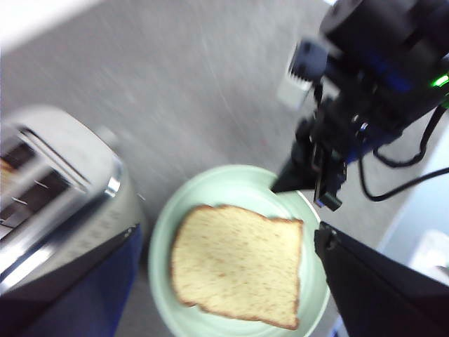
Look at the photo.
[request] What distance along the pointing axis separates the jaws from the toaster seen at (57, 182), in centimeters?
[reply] 17.6cm
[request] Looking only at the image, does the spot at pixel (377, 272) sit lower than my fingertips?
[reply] yes
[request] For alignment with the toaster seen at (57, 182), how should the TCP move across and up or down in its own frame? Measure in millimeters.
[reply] left 170mm / down 52mm
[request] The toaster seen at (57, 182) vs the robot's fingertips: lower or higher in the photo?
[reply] higher
